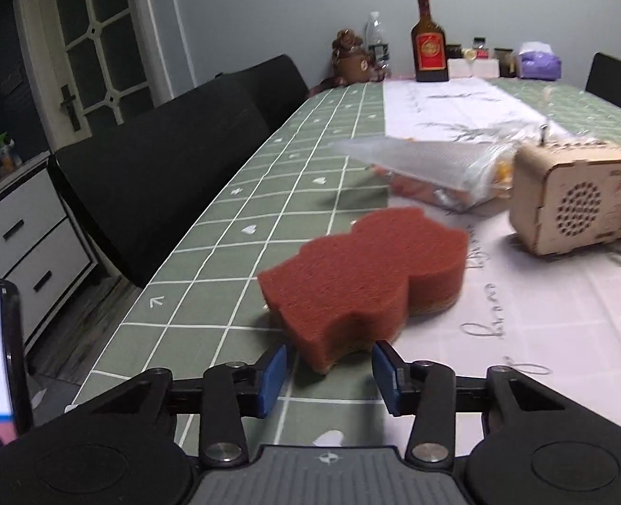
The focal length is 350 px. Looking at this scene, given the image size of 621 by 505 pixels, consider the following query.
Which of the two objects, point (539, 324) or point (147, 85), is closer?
point (539, 324)

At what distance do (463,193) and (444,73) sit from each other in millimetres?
763

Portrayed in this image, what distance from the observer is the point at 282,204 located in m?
0.348

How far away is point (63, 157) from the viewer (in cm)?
25.0

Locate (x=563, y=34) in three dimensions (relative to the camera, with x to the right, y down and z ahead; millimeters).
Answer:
(821, -740, 773)

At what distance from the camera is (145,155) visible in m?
0.348

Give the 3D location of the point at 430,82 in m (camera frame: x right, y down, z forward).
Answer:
(0.323, -0.469, 0.847)

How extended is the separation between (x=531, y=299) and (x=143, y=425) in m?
0.209

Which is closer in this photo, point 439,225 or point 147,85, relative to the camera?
point 439,225

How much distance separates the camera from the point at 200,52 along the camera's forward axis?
41.76 inches

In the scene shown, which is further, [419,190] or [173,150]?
[173,150]

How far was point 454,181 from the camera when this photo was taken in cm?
23.7

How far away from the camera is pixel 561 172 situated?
172mm

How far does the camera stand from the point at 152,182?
34.4 cm

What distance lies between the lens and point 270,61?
2.652 ft

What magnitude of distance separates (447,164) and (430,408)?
0.699ft

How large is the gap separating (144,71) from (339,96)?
942 millimetres

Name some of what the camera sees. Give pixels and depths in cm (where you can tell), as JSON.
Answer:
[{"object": "clear plastic bag", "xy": [429, 167]}, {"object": "red-brown sponge", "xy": [364, 275], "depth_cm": 18.3}]
